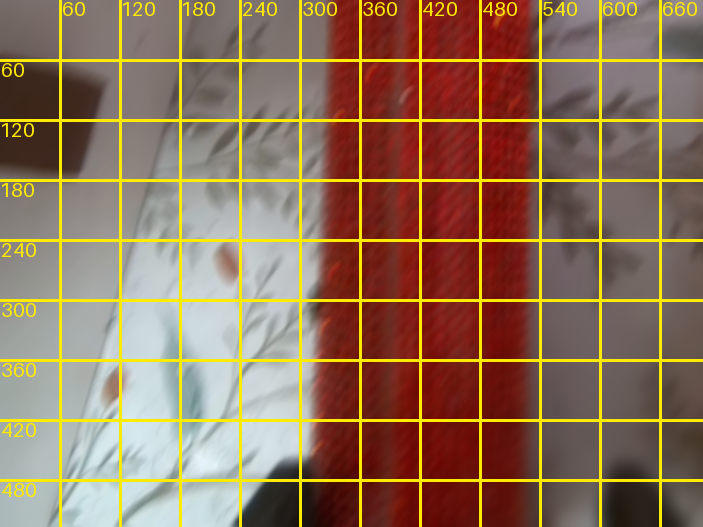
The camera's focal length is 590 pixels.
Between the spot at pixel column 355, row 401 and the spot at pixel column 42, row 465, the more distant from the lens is the spot at pixel column 42, row 465.
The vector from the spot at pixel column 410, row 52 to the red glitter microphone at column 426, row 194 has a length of 2.1 cm.
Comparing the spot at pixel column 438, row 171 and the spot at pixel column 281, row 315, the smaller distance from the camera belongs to the spot at pixel column 438, row 171.
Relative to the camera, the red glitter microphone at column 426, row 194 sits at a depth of 9.3 cm.
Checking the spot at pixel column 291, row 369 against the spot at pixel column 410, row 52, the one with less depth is the spot at pixel column 410, row 52.
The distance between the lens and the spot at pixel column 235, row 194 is 16.1 cm.
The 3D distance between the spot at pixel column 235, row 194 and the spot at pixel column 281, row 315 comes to 3.2 cm.
